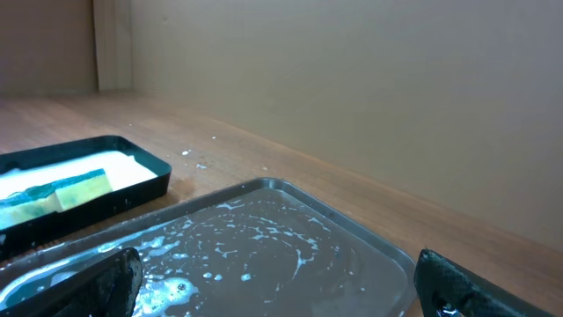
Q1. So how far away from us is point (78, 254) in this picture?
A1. around 0.314 meters

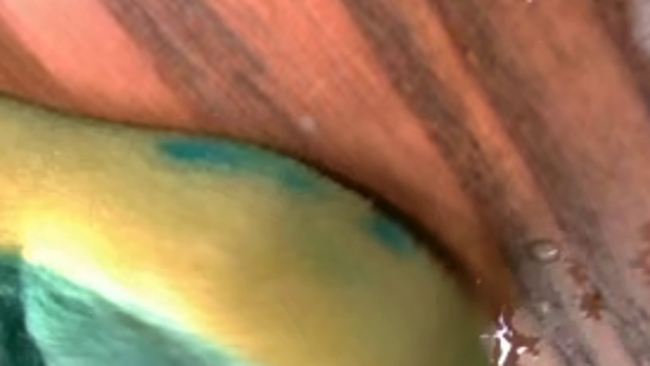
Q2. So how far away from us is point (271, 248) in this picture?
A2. around 0.078 meters

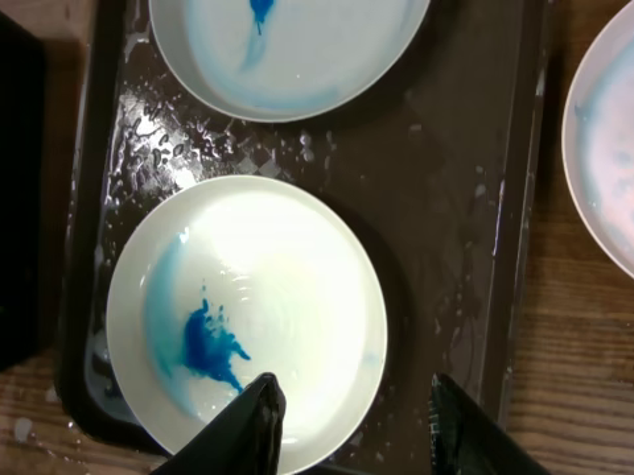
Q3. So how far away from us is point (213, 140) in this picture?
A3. around 0.297 meters

